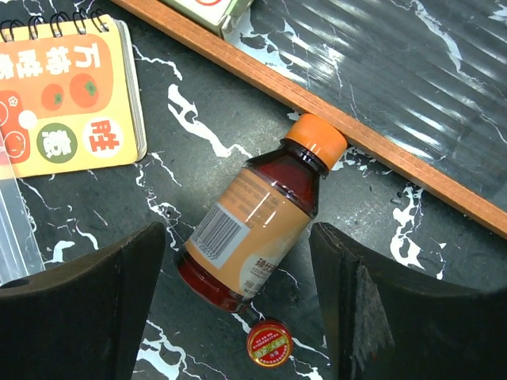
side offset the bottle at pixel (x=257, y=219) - 1.0 cm to the right.
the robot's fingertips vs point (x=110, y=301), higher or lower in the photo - Higher.
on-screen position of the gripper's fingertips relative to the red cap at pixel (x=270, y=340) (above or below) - Above.
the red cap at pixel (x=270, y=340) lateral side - Right.
